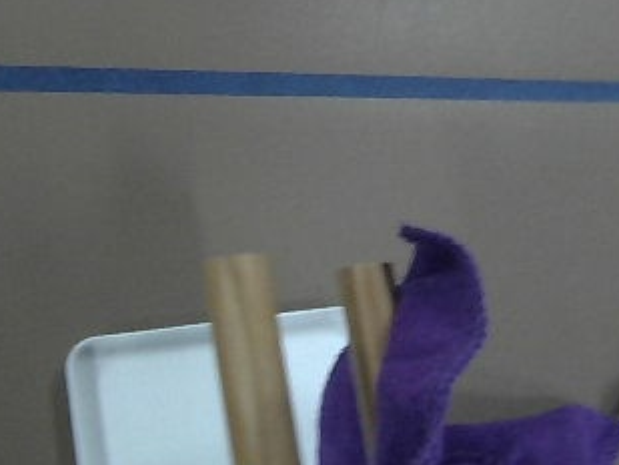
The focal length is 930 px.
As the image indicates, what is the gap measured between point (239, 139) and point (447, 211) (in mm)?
89

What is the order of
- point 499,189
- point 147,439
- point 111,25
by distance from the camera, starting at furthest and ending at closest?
point 499,189
point 111,25
point 147,439

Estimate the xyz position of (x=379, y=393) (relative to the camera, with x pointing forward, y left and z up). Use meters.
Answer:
(0.209, -0.016, -0.036)

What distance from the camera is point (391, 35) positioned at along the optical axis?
0.387m

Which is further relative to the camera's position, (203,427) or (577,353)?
(577,353)

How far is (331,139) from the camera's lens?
36.9 centimetres

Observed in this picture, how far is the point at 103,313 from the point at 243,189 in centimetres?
7.0

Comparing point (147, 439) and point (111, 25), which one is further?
point (111, 25)

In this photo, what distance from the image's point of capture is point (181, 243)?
0.343 metres

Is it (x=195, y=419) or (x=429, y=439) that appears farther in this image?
(x=195, y=419)

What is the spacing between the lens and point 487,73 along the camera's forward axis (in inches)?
15.57

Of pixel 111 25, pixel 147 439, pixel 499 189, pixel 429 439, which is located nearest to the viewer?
pixel 429 439

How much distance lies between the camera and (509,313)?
372 mm

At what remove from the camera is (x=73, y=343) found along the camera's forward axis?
326mm

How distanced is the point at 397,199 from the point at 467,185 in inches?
1.25

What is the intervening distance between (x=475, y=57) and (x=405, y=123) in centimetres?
4.7

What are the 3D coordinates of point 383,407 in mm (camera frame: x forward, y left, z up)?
(207, -16, -39)

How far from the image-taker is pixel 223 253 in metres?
0.347

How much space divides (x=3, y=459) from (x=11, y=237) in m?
0.076

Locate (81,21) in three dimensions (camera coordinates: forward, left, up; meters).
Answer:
(0.353, 0.086, 0.080)

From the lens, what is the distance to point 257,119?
363mm

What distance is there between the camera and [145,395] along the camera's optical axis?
32.7 cm
